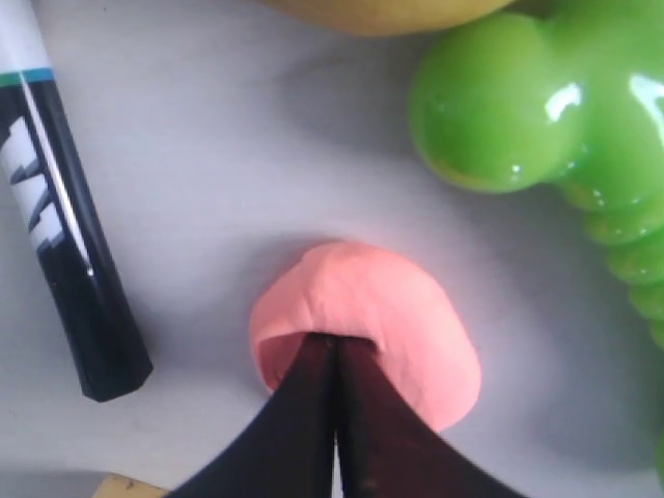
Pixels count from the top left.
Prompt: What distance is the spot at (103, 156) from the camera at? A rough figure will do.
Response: Roughly 12 cm from the viewpoint.

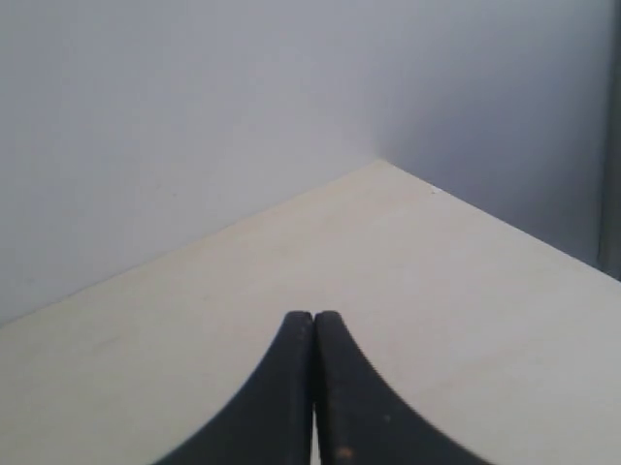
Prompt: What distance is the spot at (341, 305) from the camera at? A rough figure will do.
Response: Roughly 51 cm from the viewpoint.

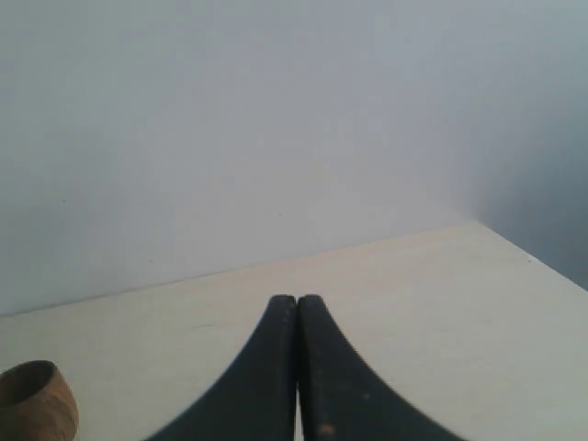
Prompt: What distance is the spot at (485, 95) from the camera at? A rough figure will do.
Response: Roughly 67 cm from the viewpoint.

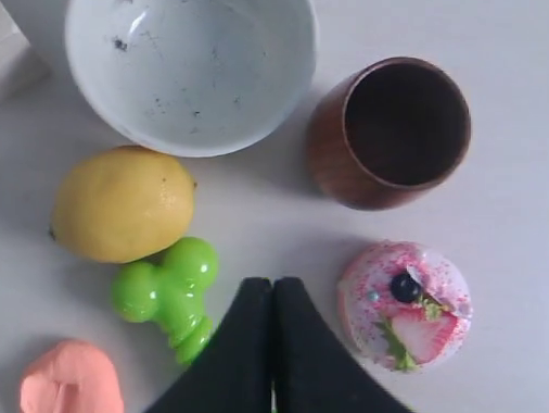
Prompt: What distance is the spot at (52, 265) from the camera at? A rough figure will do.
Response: Roughly 30 cm from the viewpoint.

